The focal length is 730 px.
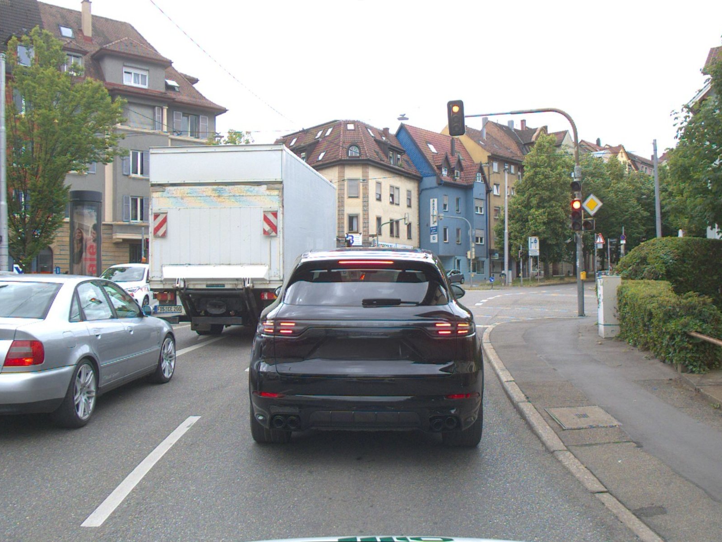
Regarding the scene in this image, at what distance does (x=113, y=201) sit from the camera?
52.8 meters

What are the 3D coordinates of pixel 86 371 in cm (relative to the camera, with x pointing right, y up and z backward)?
(-258, -90, -682)

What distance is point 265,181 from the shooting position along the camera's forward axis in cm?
1316

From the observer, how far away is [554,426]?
22.4 feet

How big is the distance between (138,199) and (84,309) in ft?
159

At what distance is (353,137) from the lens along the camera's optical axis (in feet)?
235

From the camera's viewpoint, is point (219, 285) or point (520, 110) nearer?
point (219, 285)

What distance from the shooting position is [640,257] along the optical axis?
16115 mm

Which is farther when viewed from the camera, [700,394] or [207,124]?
[207,124]

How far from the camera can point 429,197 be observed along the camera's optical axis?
7855cm

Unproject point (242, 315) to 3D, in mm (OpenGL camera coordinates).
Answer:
(-2221, -809, -13720)

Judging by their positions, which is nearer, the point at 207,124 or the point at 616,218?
the point at 207,124

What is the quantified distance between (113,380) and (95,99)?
76.8 ft

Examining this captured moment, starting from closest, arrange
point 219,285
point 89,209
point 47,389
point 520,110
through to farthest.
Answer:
1. point 47,389
2. point 219,285
3. point 520,110
4. point 89,209

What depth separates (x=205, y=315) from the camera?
13495 mm

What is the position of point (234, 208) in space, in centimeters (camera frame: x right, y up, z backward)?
(-229, 107, -1320)

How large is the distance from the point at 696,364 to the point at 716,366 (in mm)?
371

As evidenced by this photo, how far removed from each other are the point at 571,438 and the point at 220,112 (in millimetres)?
54849

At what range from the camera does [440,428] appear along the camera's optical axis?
18.5 ft

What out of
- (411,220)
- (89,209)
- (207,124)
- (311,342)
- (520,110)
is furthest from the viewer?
(411,220)

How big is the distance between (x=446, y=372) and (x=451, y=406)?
0.27 metres

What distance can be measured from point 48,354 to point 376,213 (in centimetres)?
6476

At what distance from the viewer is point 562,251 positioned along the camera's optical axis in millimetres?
66616
